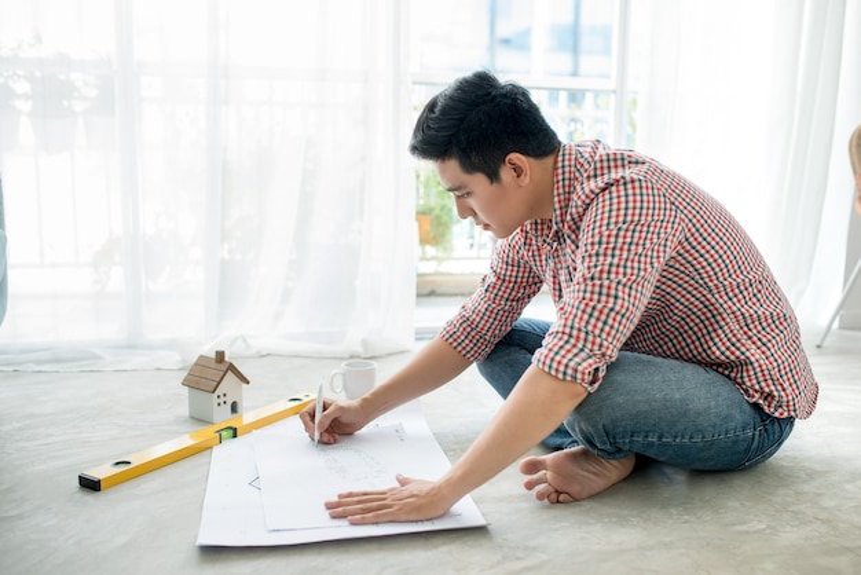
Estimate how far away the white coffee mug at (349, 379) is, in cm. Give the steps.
Edge pixels: (328, 379), (376, 379)
Real size ~ 10.2 cm
Apparent size = 376 - 328 = 48 px
Focal length ~ 840 px
Depth = focal length * real size / apparent size = 840 * 10.2 / 48 = 178.5 cm
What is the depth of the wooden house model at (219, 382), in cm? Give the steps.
Edge pixels: (216, 350), (216, 423)
Real size ~ 15.5 cm
Apparent size = 423 - 350 = 73 px
Depth = focal length * real size / apparent size = 840 * 15.5 / 73 = 178.4 cm
